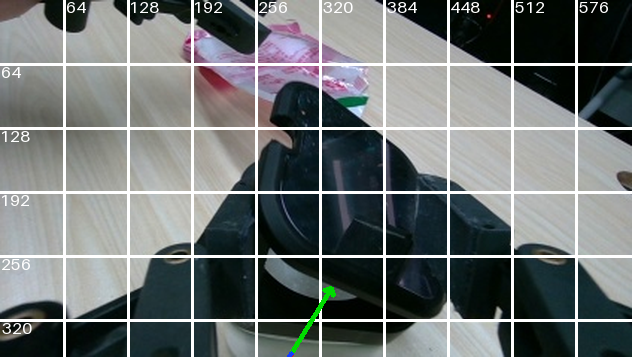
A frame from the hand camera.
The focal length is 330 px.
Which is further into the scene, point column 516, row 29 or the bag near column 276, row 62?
That would be point column 516, row 29.
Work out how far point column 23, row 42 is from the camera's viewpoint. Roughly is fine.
It's 12 in away.
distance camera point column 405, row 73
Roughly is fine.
16 in, roughly.
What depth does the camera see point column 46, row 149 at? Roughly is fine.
It's roughly 9 in from the lens.
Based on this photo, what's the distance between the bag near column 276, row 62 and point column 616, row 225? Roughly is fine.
About 13 in apart.
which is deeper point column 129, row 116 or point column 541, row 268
Point column 129, row 116 is more distant.
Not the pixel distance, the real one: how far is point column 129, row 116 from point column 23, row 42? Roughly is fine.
approx 6 in
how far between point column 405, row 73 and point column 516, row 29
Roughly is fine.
Best guess: 62 in.
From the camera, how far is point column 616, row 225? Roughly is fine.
That's 11 in.
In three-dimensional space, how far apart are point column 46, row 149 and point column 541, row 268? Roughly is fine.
Best guess: 12 in.
